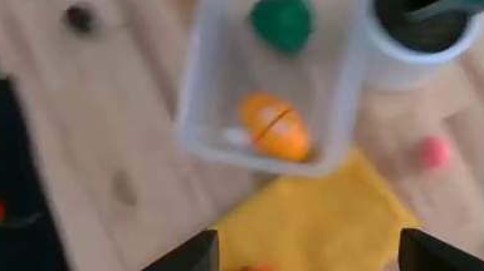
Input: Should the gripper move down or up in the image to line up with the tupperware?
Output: Up.
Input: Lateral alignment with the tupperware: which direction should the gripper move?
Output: Left.
